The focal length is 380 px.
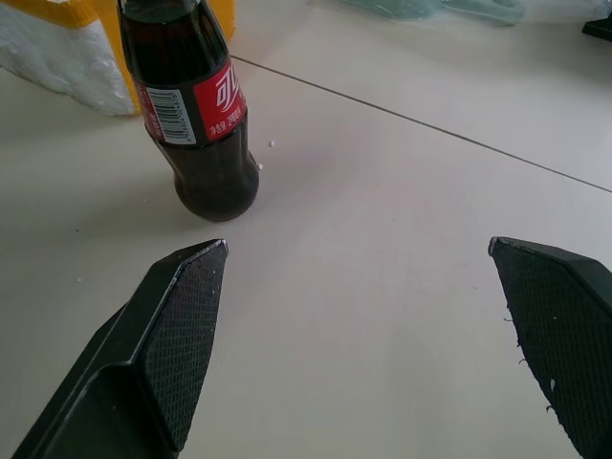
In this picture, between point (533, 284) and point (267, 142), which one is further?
point (267, 142)

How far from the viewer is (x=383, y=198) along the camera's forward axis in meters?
0.266

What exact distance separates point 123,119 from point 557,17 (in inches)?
16.06

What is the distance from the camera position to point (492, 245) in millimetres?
102

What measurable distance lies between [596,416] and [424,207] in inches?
8.15

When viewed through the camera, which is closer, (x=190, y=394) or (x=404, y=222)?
(x=190, y=394)

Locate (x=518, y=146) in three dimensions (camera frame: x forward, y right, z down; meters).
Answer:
(0.301, 0.172, -0.066)

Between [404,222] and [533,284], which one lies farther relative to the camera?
[404,222]

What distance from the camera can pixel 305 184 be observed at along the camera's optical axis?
0.270 metres

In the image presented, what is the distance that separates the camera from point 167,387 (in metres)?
0.064

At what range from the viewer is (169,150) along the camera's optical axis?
0.197m

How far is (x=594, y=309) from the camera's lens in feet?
0.211

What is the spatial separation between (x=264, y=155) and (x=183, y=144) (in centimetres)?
9.9

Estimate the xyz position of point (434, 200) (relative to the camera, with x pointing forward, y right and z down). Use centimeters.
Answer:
(26.7, 9.2, -2.0)

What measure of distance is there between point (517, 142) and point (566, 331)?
0.279 metres

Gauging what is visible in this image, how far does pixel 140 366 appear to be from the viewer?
0.184 ft

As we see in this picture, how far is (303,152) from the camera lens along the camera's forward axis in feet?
0.945

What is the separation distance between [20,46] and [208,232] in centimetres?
20.7

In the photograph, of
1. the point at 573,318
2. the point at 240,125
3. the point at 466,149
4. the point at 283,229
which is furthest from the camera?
the point at 466,149

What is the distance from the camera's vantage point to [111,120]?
0.980ft

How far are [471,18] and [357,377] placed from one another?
0.377 meters

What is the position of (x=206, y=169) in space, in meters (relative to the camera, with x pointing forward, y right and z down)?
(0.213, -0.056, -0.034)

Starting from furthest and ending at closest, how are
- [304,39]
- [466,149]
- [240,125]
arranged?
[304,39], [466,149], [240,125]
